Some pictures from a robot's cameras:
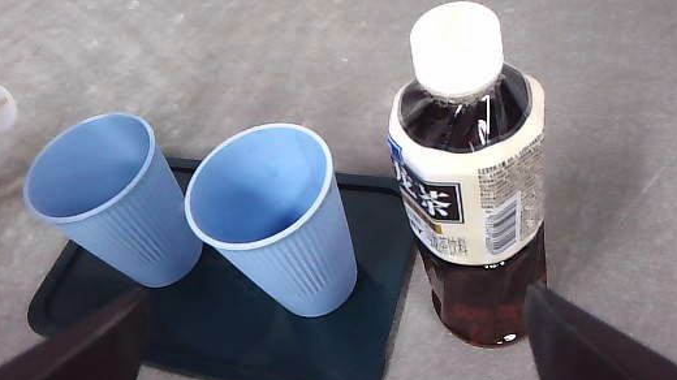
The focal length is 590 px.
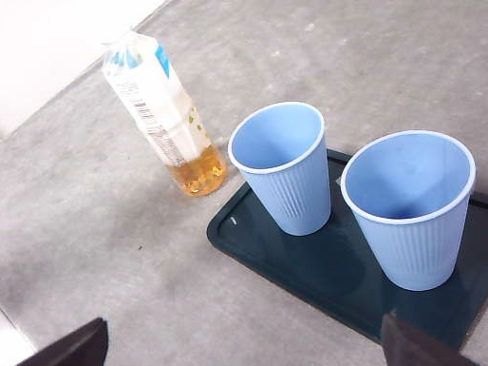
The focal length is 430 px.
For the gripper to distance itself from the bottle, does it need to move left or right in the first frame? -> left
